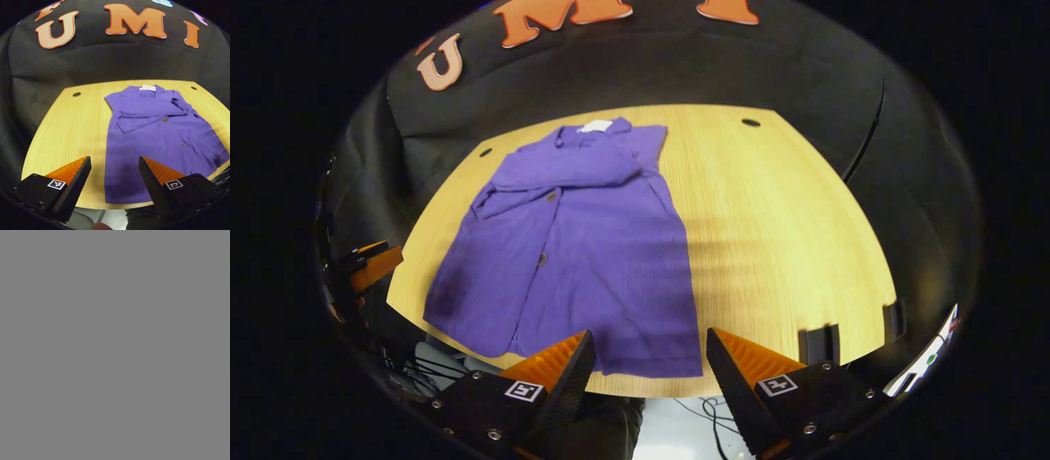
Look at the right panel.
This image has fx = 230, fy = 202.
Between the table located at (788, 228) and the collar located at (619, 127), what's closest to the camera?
The table

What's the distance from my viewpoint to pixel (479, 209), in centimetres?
Approximately 35.8 centimetres

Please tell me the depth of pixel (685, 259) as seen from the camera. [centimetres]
Approximately 26.2 centimetres

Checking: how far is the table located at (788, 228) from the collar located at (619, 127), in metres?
Approximately 0.446 metres

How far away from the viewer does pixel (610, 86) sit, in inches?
Approximately 21.0 inches

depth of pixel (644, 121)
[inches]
Approximately 21.1 inches

